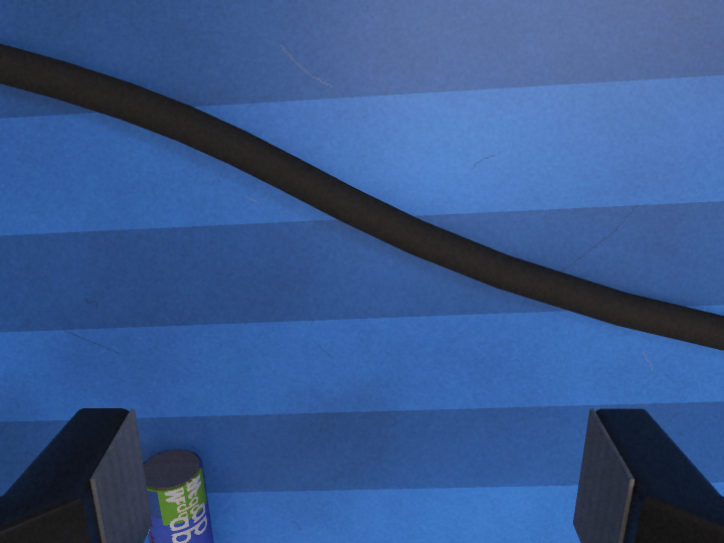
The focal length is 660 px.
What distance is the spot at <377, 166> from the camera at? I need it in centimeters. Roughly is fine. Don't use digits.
Thirteen centimetres.
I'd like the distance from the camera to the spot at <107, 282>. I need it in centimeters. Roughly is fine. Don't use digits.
Fourteen centimetres.
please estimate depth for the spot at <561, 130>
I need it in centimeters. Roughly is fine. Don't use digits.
Twelve centimetres.
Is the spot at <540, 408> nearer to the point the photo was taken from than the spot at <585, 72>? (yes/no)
No.
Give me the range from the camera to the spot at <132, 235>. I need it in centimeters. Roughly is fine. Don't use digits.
Thirteen centimetres.
